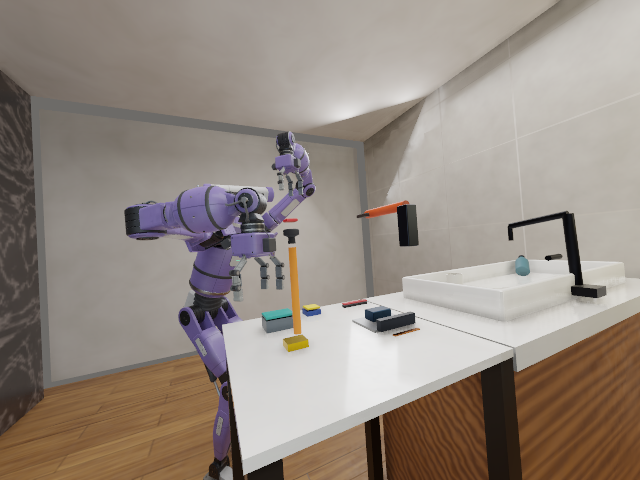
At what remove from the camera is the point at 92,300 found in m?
2.413

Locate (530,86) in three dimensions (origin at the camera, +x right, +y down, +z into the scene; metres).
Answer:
(1.459, -1.064, 1.672)

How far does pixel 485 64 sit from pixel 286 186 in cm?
234.8

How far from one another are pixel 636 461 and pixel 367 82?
2754mm

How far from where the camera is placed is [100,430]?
1.583 meters

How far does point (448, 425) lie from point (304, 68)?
237.8cm

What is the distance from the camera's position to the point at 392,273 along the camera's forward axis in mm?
3051

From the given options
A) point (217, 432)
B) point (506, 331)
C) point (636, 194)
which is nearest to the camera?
point (506, 331)

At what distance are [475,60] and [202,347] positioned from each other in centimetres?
284.2

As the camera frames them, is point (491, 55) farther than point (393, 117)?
No

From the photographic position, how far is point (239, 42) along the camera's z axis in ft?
5.459

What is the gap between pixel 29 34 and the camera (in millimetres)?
1505

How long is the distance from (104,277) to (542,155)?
391.4cm

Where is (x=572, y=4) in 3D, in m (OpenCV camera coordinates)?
(1.533, -1.429, 1.464)

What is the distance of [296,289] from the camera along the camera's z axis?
652mm

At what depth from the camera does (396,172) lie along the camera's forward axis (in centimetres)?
289.3

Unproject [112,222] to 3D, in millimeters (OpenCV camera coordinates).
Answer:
(-2157, -182, 2506)

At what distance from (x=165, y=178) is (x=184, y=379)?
2.089 metres

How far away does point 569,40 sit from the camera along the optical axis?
4.868 feet

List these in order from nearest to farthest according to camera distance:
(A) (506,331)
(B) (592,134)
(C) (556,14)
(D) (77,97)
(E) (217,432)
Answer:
(A) (506,331), (E) (217,432), (B) (592,134), (C) (556,14), (D) (77,97)

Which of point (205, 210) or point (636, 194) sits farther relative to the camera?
point (636, 194)

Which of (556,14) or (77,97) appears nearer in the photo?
(556,14)

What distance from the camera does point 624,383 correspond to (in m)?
0.977
